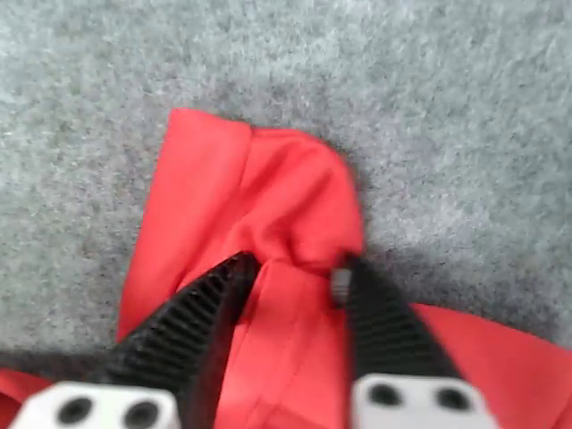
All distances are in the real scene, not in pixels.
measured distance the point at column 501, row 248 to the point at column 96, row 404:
5.0 inches
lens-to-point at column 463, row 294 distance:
5.7 inches
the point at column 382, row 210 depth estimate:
5.3 inches
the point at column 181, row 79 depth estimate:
4.7 inches
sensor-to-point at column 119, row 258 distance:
5.7 inches
